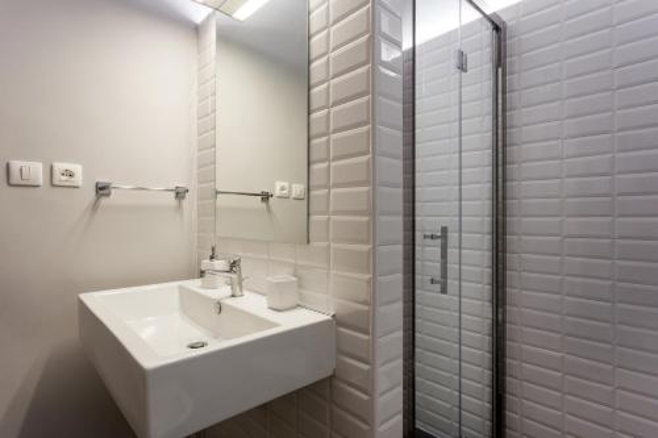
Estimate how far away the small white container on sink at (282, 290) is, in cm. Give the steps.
Edge pixels: (283, 274), (283, 311)
True size ≈ 11.3 cm
Size in the image = 311 − 274 = 37 px
Focal length ≈ 340 px
Distance = focal length × true size ÷ size in the image = 340 × 11.3 ÷ 37 = 103.8 cm
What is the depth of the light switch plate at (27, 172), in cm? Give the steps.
Edge pixels: (6, 173), (42, 173)
True size ≈ 13.4 cm
Size in the image = 42 − 6 = 36 px
Distance = focal length × true size ÷ size in the image = 340 × 13.4 ÷ 36 = 126.6 cm
